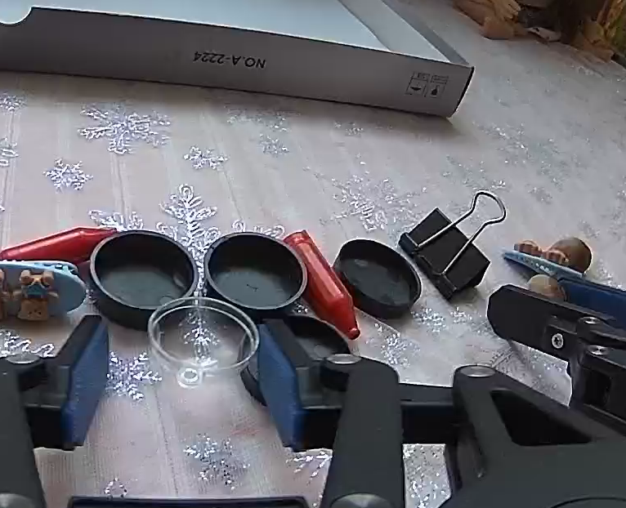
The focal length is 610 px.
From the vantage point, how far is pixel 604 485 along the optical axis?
0.220ft

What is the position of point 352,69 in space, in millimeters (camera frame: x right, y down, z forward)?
(23, -97, 314)

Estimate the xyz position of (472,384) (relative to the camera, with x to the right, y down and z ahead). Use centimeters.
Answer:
(2.8, 2.2, 10.1)

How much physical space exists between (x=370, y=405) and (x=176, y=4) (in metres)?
0.36

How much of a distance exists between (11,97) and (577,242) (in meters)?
0.27

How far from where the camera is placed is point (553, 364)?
0.737ft

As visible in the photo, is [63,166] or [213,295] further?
[63,166]

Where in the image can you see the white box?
[192,31]

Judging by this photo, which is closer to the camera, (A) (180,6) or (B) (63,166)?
(B) (63,166)

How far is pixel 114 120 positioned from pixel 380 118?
0.15 metres

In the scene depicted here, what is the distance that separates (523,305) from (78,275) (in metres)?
0.14

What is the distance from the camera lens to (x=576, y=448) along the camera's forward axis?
75mm

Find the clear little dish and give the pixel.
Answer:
(202, 335)

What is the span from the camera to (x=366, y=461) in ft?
0.25

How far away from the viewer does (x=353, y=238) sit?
0.24 metres

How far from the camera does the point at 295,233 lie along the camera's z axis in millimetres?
216

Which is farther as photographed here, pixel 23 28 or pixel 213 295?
pixel 23 28

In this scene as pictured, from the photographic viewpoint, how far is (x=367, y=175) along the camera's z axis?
0.925 feet

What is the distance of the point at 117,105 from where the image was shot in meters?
0.26
